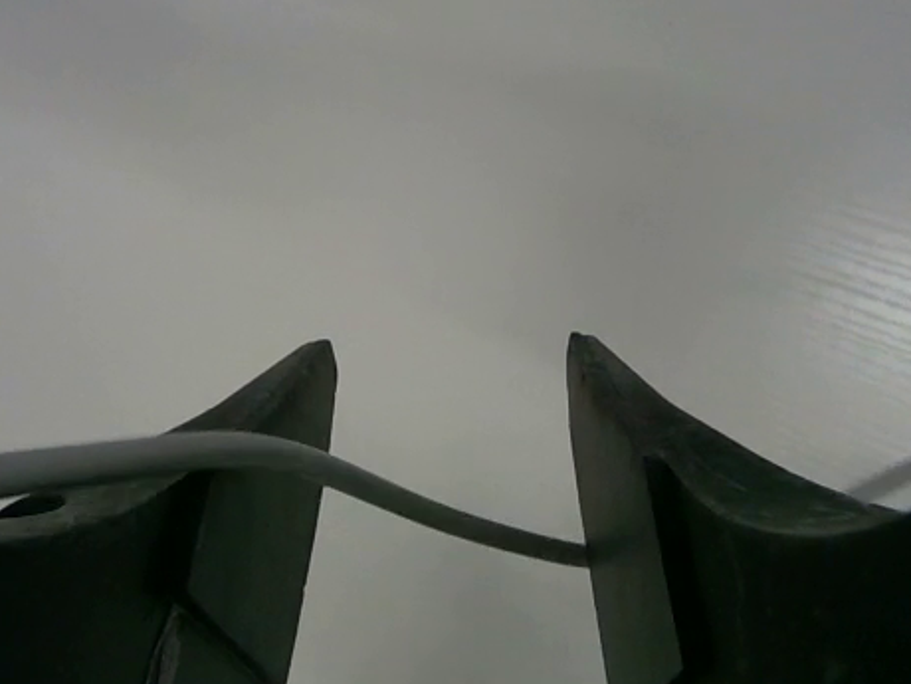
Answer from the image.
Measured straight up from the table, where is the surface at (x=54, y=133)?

about 0 millimetres

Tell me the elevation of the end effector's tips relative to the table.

about 131 millimetres

